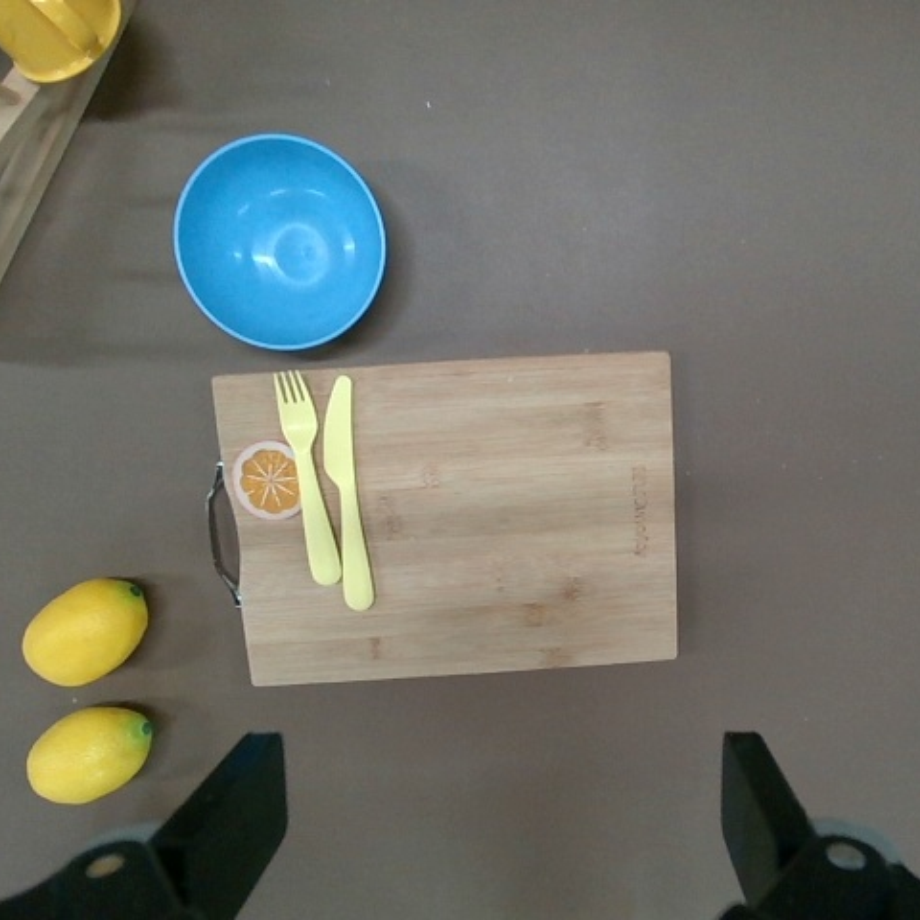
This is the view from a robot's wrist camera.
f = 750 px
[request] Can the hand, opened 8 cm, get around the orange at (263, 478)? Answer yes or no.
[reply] Yes.
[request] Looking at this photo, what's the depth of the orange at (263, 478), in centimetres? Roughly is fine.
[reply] 54 cm.
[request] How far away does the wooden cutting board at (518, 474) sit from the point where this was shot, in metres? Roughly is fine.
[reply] 0.54 m.
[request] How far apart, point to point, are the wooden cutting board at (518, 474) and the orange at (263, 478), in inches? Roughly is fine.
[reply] 7 in.
